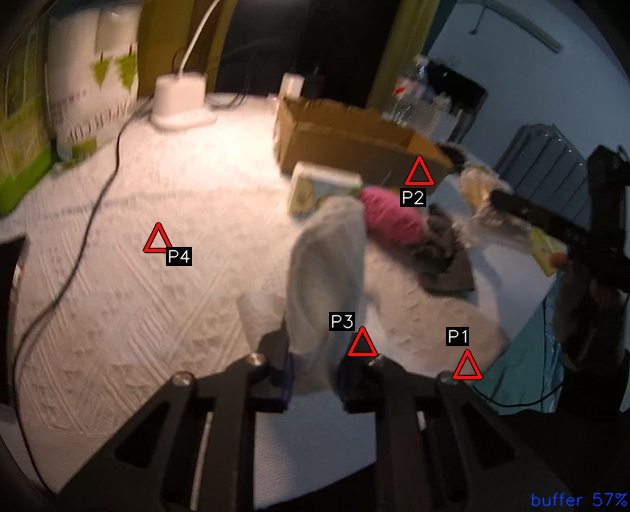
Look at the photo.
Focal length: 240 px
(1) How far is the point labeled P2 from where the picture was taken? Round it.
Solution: 0.31 meters.
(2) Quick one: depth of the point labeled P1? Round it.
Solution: 0.18 meters.
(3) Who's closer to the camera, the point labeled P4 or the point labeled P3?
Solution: The point labeled P3.
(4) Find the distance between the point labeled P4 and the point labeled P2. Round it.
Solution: 0.33 meters.
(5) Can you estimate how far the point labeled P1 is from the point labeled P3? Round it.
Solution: 0.17 meters.
